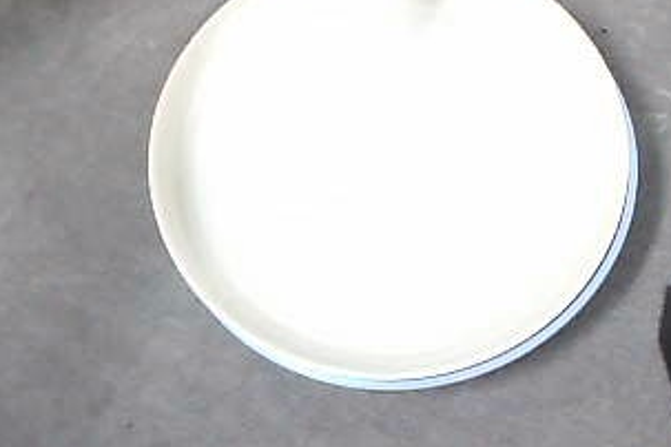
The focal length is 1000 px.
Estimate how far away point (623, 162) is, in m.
0.41
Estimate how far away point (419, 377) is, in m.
0.38
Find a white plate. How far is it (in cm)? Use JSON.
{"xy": [393, 144], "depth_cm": 45.1}
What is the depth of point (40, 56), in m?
0.52
